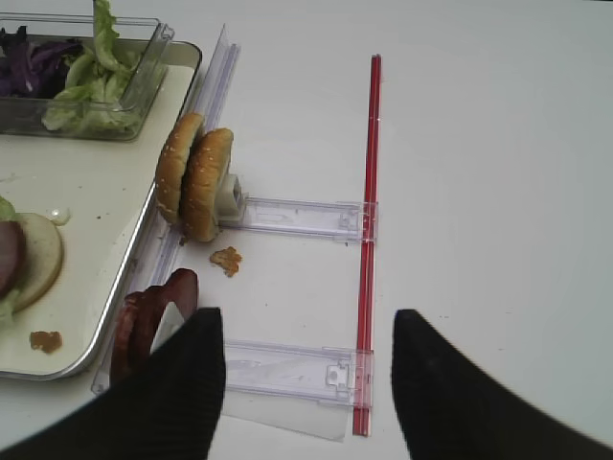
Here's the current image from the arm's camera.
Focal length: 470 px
What's the range from the camera to the patties at (145,321)? A rough figure will do. Answer: 0.29 meters
What distance is the surface at (548,249) from the camera at? A rough figure will do. Answer: 0.38 meters
Depth ordering question: the surface at (243,434) in front of the surface at (198,230) relative to the camera? Reply YES or NO. Answer: YES
How far into the scene is the surface at (530,414), counting from the camera? A rough figure will do. Answer: 0.07 meters
Camera-to-surface at (286,270) range? A rough figure will do. Answer: 0.37 meters
please estimate depth for the surface at (391,310)
A rough figure will do. Answer: 0.35 meters
